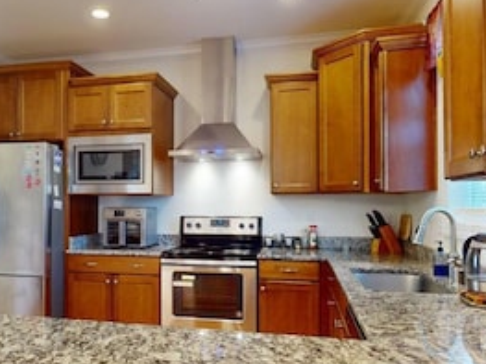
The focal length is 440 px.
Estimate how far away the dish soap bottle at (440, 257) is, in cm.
231.4
